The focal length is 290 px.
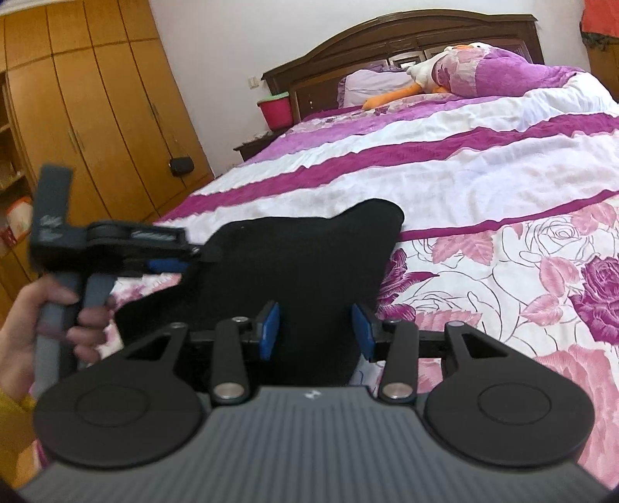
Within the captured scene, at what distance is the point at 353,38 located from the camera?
5.475 ft

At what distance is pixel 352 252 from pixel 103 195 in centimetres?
211.7

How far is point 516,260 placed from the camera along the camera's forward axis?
195mm

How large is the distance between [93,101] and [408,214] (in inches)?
93.02

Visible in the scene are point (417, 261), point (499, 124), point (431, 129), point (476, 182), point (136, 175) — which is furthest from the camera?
point (136, 175)

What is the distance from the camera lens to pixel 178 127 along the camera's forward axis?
7.592 ft

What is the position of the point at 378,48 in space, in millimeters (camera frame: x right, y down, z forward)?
(451, -1334, 1652)

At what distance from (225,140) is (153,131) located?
2.295 feet

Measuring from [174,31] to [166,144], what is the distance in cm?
119.9

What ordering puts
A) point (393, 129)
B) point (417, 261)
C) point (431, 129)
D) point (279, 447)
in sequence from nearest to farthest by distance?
point (279, 447), point (417, 261), point (431, 129), point (393, 129)

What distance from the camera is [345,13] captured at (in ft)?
5.24

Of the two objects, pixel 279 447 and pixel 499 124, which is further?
pixel 499 124

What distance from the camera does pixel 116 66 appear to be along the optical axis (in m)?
1.63

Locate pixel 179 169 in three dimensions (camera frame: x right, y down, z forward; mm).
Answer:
(-1178, -612, 2266)

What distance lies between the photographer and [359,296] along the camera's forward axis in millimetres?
175

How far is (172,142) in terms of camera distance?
2.25 m

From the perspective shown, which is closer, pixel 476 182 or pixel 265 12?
pixel 476 182

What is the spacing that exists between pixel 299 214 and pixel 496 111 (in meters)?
0.53

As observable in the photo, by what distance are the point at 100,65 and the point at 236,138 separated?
57.99 inches

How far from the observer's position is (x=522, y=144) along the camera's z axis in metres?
0.32

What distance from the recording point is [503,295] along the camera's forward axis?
0.573 feet

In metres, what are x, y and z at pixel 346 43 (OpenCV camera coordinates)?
(0.229, -1.404, 1.701)

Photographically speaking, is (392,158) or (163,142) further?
(163,142)
